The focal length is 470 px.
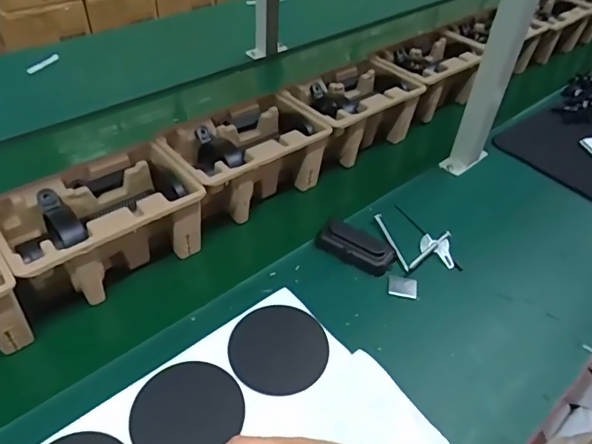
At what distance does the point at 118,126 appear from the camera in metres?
1.999

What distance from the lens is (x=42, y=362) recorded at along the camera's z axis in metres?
0.574

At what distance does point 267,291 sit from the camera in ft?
1.935

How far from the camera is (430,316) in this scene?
0.596 metres

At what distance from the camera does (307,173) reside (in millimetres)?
747

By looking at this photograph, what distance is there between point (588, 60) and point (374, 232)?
3.825 ft

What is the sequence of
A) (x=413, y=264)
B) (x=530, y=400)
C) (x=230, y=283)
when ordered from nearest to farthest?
(x=530, y=400), (x=413, y=264), (x=230, y=283)

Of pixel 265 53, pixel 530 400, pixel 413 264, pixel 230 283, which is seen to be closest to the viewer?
pixel 530 400

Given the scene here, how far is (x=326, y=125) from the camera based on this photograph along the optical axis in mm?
714

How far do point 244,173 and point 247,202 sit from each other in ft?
0.196

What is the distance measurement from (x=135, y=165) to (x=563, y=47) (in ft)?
3.956

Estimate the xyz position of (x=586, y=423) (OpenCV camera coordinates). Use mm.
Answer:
(521, 361, 850)

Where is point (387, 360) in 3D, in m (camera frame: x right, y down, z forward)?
(0.109, 0.165, 0.564)

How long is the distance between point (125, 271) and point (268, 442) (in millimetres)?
357

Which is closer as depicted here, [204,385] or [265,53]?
[204,385]

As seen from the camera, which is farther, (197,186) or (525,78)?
(525,78)

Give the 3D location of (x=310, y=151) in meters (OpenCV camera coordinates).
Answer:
(0.022, -0.108, 0.727)

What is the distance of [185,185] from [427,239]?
343 mm

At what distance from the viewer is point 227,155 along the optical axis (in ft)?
2.184

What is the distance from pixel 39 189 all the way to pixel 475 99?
2.164ft

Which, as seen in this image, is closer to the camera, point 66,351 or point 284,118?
point 66,351

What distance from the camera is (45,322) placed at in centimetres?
57.0

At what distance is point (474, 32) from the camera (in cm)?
107.8
